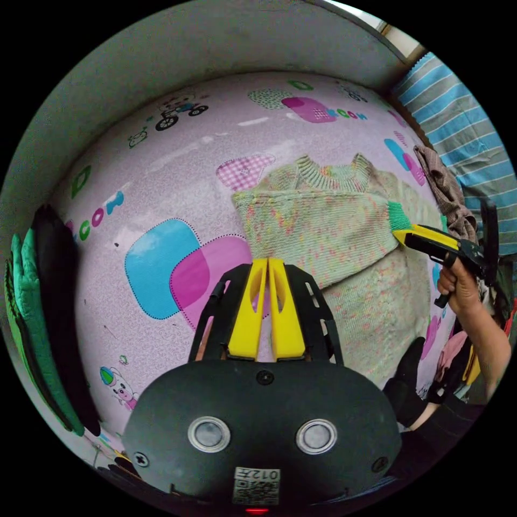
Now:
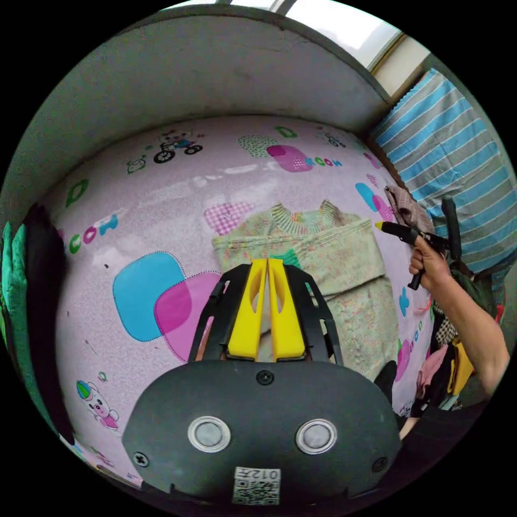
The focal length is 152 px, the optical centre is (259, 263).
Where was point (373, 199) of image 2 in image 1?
[404, 157]
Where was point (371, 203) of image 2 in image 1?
[403, 161]
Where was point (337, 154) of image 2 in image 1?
[360, 108]
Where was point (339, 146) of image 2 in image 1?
[360, 100]
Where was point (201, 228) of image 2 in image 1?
[215, 187]
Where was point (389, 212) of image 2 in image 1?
[421, 174]
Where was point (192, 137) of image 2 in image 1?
[195, 99]
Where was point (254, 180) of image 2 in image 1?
[272, 131]
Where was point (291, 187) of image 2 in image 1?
[315, 138]
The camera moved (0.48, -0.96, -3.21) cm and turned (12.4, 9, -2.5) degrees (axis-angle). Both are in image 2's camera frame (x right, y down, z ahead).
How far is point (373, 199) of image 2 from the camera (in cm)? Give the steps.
Match in image 1: (404, 157)
Lens distortion: too large to triangulate
Estimated depth ≈ 41.8 cm
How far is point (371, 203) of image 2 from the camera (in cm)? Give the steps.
Match in image 1: (403, 161)
Lens distortion: too large to triangulate
Estimated depth ≈ 40.5 cm
